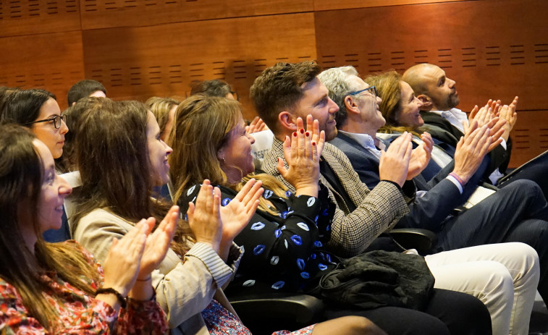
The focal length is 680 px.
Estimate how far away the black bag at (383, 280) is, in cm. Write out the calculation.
Edge pixels: (319, 280), (434, 282)
Real span ≈ 34.5 cm
Span in pixels = √((434 - 319)² + (282 - 280)²) = 115 px
Depth = focal length · real span / span in pixels = 680 · 34.5 / 115 = 204.0 cm
